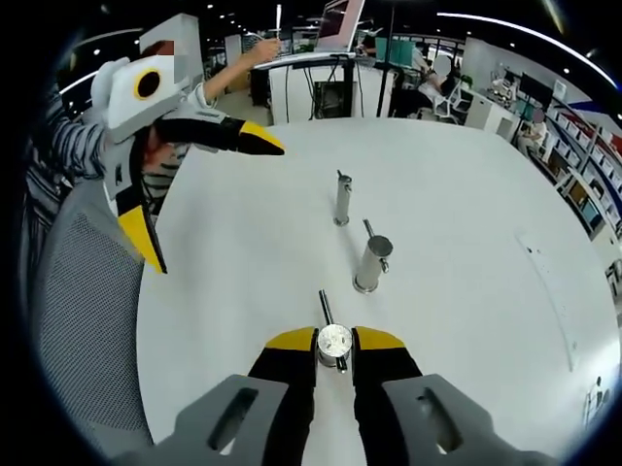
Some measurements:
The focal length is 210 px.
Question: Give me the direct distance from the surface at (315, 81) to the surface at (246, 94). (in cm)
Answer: Looks like 277.8 cm.

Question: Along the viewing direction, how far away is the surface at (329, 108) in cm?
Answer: 209.7 cm from the camera.

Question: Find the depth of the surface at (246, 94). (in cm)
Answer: Somewhere near 322.2 cm.

